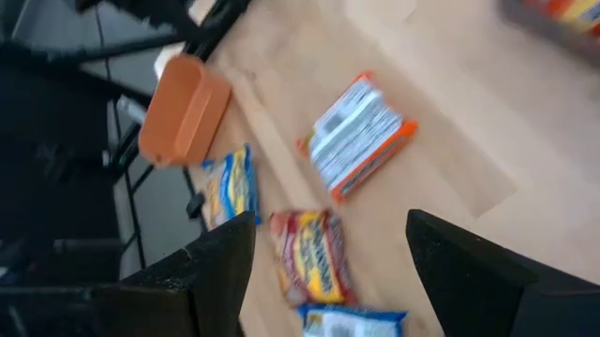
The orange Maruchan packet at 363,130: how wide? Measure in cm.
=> 12.4 cm
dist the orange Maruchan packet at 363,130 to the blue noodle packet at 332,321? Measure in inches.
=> 9.0 in
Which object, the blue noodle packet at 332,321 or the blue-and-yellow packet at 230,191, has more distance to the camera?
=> the blue-and-yellow packet
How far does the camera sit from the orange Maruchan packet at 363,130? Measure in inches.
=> 14.6 in
